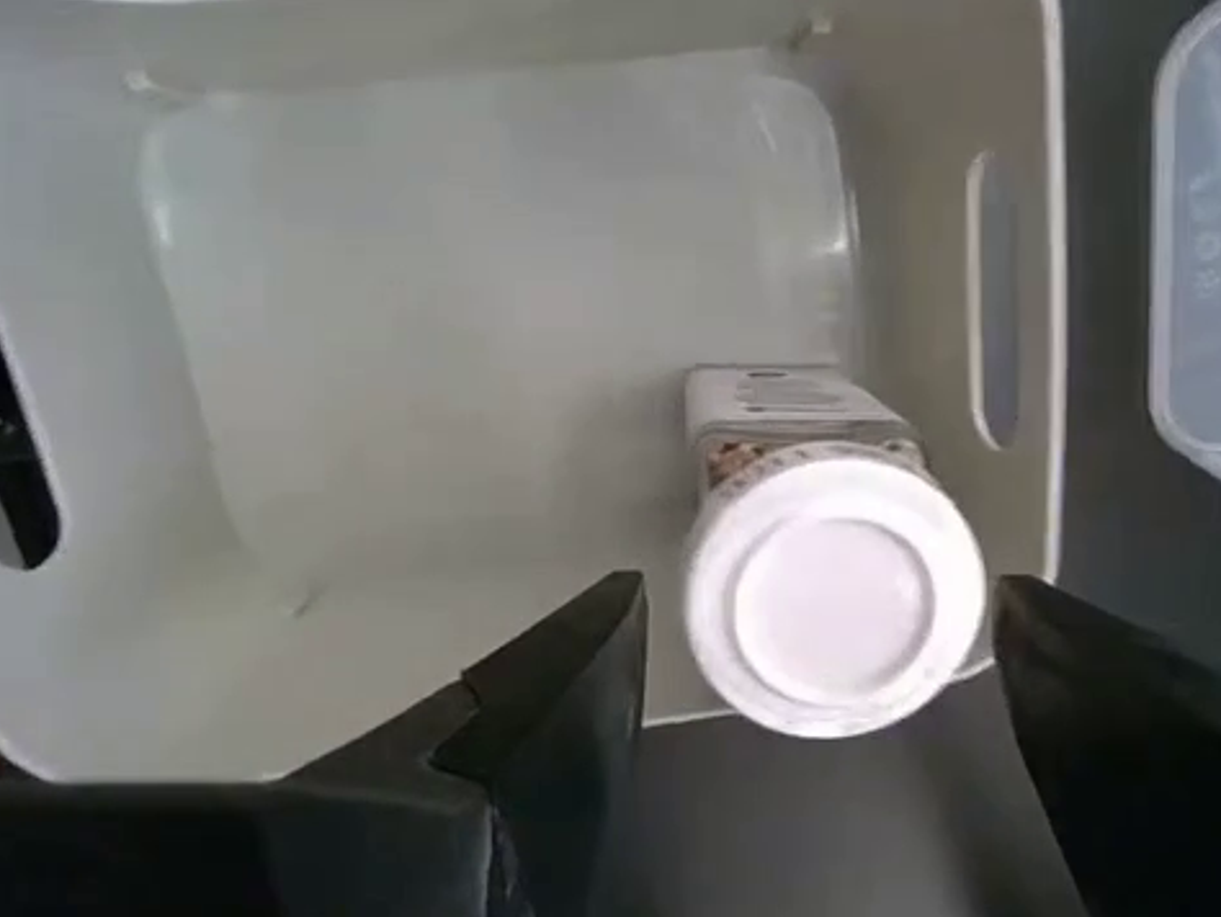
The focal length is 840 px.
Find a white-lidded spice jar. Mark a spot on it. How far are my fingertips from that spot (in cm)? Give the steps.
Where the fingertips would meet: at (820, 608), depth ~ 10.9 cm
White-lidded spice jar: at (835, 586), depth ~ 11.5 cm
Ahead = object depth - fingertip depth = 11.5 - 10.9 = 0.6 cm
Right of the fingertips ~ 0.3 cm
Down from the fingertips ~ -0.2 cm
Straight-line distance = sqrt(ahead**2 + right**2 + down**2) = sqrt(0.6**2 + 0.3**2 + (-0.2)**2) = 0.7 cm
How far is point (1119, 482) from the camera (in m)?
0.242
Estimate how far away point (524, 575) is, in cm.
22.6
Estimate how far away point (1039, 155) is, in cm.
13.8
